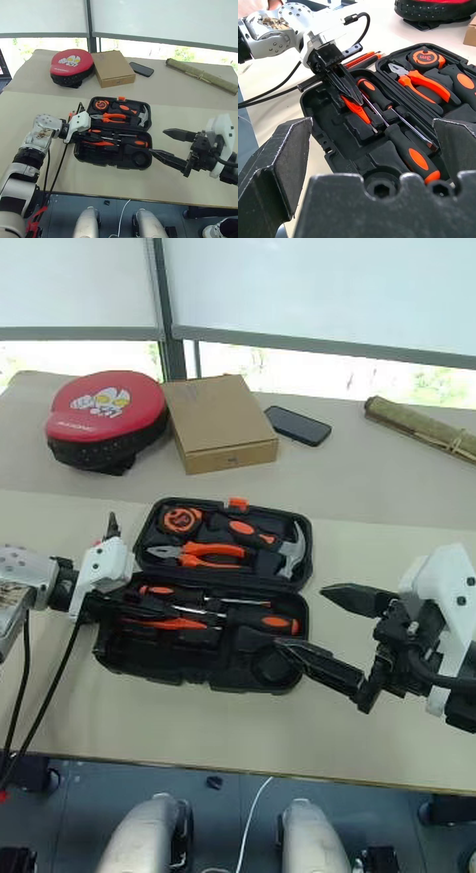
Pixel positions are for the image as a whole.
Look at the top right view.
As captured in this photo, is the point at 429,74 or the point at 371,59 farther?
the point at 371,59

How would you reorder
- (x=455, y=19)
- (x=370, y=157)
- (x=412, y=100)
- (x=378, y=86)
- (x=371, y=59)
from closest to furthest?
(x=370, y=157) < (x=412, y=100) < (x=378, y=86) < (x=371, y=59) < (x=455, y=19)

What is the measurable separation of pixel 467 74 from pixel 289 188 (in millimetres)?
339

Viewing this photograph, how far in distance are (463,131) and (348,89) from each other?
228 millimetres

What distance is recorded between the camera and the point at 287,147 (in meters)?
0.068

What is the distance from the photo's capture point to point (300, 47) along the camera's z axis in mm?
308

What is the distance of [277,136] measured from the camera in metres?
0.070

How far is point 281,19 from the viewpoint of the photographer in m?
0.291

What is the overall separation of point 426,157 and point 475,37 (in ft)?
1.054

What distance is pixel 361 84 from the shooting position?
0.332m

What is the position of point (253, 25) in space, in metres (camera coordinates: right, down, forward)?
(-0.145, -0.131, 0.277)

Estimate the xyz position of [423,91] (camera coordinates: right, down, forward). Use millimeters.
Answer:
(104, -43, 310)

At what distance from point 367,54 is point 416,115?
203 mm

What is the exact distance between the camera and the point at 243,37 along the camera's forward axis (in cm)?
27.3

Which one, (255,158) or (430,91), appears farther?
(430,91)

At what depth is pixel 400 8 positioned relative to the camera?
19.70 inches

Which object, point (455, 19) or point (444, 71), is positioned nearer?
point (444, 71)

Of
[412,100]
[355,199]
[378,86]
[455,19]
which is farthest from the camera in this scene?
[455,19]

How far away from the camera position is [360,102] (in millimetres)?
294

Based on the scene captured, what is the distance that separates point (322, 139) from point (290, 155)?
0.194 meters

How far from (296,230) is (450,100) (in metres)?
0.292

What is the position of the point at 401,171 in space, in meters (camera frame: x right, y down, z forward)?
(0.051, 0.060, 0.226)

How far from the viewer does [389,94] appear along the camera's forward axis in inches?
12.28
